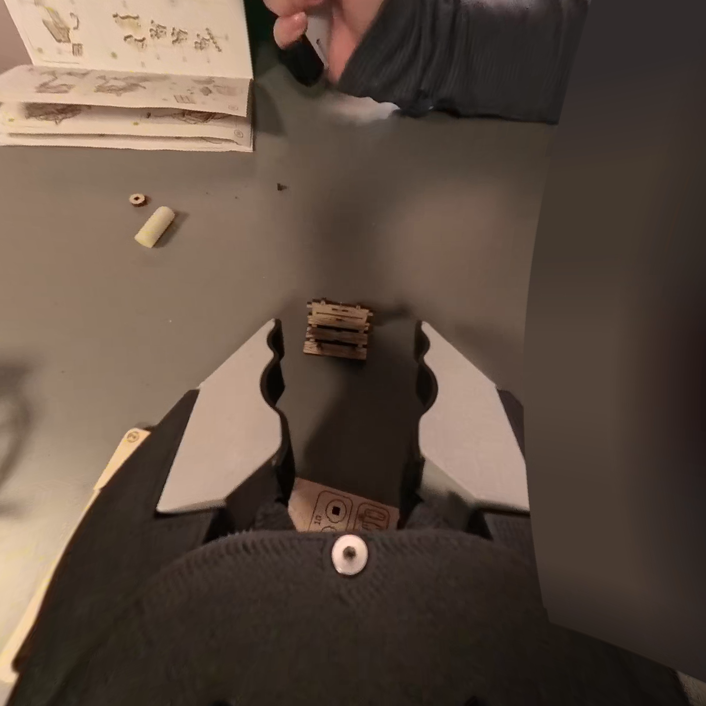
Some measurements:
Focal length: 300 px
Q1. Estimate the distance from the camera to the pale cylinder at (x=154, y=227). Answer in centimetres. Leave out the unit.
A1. 17.9

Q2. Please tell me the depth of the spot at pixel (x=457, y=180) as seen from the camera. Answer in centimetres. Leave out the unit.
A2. 23.5

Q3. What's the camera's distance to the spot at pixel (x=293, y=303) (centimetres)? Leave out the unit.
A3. 17.8

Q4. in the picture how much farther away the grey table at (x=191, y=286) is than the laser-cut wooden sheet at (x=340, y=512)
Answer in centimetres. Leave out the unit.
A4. 3.7

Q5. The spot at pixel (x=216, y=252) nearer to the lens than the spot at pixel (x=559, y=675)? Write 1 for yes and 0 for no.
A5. 0

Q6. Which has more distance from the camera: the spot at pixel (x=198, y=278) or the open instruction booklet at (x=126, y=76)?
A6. open instruction booklet at (x=126, y=76)

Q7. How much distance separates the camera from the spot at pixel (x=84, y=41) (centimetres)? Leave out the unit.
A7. 22.4

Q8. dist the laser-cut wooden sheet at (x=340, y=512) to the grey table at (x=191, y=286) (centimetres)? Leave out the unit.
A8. 14.9

